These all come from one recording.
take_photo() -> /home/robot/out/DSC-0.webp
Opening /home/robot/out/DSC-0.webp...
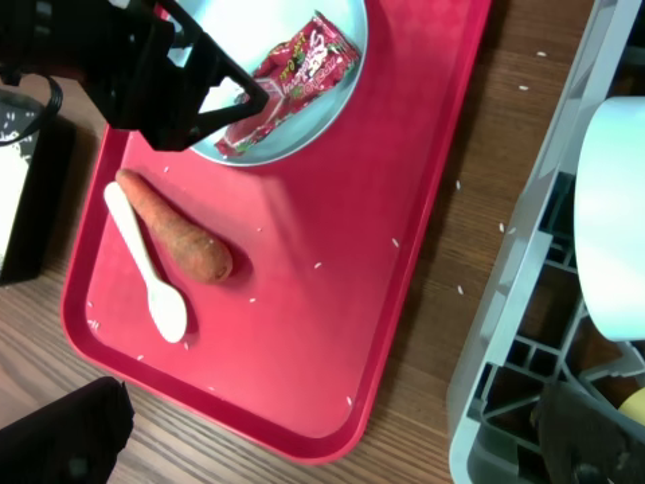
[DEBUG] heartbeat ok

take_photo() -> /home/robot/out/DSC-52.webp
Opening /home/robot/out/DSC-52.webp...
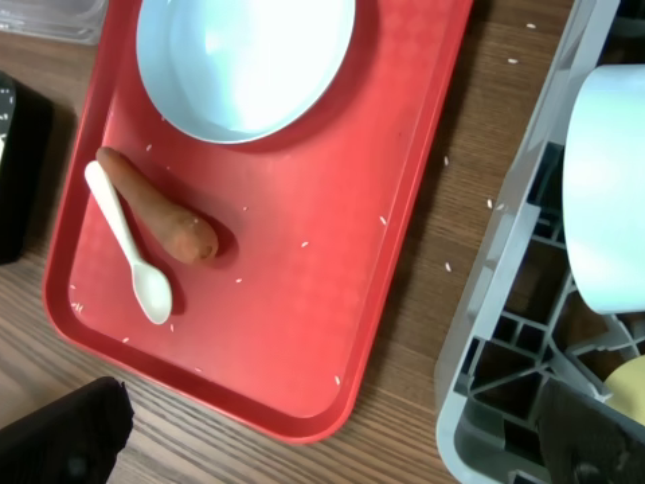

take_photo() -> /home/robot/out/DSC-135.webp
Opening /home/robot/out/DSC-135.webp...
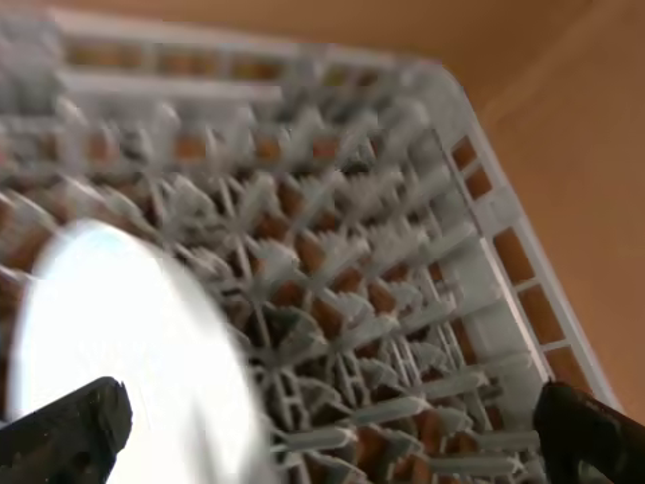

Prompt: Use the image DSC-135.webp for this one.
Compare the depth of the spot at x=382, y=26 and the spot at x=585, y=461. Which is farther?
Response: the spot at x=382, y=26

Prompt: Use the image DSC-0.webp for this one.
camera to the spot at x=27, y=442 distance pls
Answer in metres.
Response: 0.066 m

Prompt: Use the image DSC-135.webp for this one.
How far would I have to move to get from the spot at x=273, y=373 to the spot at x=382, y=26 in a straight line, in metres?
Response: 0.297 m

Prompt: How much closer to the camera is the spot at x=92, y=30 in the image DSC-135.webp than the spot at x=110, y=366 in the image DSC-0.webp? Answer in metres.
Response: 0.117 m

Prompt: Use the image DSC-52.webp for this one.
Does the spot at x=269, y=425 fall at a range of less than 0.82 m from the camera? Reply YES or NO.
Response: YES

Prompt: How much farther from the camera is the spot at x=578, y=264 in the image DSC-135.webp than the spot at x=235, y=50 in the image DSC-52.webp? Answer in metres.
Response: 0.123 m

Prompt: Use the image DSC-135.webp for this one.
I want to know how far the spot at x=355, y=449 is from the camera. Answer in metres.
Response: 0.298 m

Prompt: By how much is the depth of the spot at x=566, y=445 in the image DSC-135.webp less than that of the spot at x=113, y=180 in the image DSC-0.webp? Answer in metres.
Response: 0.322 m

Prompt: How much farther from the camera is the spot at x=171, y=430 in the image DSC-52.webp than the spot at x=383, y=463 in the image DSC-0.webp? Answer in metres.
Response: 0.055 m

